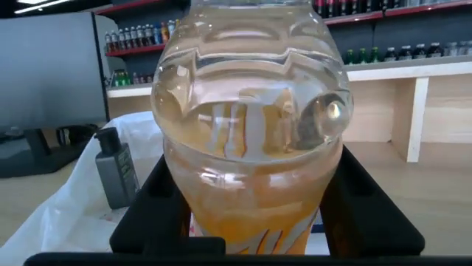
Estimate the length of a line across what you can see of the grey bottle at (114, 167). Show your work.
Real size ~ 5.7 cm
Edges: (98, 172), (132, 163)
Size in pixels = sqrt((132 - 98)**2 + (172 - 163)**2) = 35 px
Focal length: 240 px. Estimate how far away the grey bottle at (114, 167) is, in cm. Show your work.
Distance from the camera = focal length * real size / size in pixels = 240 * 5.7 / 35 = 39.1 cm
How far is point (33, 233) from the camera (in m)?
0.32
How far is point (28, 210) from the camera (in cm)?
47.0
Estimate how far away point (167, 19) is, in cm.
194.9
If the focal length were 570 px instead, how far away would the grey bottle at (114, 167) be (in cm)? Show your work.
Distance from the camera = focal length * real size / size in pixels = 570 * 5.7 / 35 = 92.8 cm
